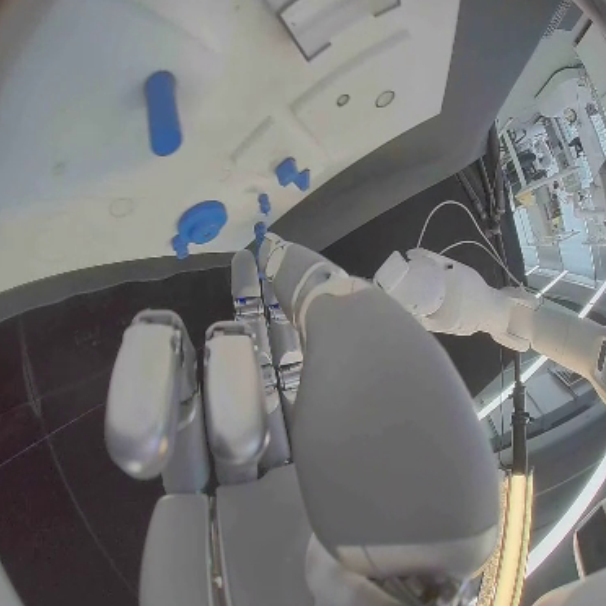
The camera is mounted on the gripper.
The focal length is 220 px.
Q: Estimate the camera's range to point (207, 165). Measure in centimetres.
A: 18.6
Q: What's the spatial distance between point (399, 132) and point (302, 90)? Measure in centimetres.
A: 18.2
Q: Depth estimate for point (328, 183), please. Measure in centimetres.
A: 33.7
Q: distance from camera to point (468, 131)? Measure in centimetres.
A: 30.0
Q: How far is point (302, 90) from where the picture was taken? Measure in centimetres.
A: 15.2
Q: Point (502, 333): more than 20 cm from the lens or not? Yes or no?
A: Yes.
